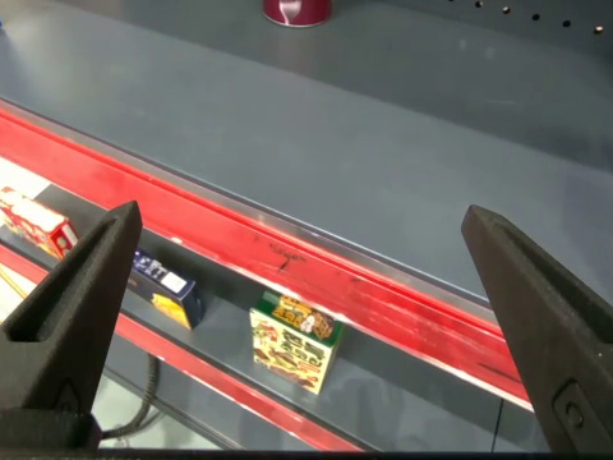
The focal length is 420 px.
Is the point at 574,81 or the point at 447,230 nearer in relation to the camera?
the point at 447,230

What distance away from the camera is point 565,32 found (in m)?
0.37

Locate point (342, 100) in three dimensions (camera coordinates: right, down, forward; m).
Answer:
(0.029, -0.102, 0.333)

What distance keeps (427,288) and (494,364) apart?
0.06 m

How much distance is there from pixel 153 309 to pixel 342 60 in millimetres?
469

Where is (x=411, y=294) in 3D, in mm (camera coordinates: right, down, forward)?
(62, 38, 253)

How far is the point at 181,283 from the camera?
56.7 centimetres

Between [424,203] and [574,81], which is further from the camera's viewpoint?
[574,81]

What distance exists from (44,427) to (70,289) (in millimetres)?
34

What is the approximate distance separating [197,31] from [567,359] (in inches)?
14.97

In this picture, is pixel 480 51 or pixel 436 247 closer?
pixel 436 247

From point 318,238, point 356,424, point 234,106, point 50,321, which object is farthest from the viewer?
point 356,424

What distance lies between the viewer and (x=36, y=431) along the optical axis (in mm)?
58

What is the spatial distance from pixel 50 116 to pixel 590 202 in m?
0.38

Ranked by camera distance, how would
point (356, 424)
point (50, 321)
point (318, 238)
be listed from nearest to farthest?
point (50, 321), point (318, 238), point (356, 424)

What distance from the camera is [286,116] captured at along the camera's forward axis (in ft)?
1.04

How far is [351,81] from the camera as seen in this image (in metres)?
0.35

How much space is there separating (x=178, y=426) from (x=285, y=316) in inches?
22.23

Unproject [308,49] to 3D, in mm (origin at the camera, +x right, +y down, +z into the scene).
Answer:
(2, -157, 367)

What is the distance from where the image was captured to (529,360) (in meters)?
0.10

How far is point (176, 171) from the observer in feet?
0.91

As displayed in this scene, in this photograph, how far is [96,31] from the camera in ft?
1.19

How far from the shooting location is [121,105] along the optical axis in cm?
31.1
